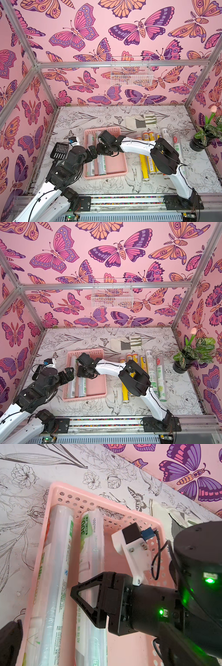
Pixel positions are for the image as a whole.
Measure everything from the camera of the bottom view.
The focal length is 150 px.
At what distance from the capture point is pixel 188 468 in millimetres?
581

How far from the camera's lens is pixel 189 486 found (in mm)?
645

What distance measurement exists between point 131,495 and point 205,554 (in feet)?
1.263

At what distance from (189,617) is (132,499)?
0.374 m

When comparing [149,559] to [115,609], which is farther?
[149,559]

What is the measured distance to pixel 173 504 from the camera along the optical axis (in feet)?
1.875

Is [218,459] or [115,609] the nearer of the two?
[115,609]

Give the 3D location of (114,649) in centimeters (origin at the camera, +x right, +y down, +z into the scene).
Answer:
(0.5, 16.2, 27.8)

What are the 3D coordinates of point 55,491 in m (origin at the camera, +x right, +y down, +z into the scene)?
(-0.096, -0.103, 0.235)

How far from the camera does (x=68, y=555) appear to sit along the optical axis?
0.791ft

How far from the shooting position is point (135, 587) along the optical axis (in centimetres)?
19.2

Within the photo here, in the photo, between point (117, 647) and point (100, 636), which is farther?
point (117, 647)

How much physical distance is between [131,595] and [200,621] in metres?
0.069

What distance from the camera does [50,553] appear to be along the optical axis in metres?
0.224

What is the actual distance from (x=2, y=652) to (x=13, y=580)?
0.189m

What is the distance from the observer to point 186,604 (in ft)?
0.469

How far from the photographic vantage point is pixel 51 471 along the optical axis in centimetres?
33.3
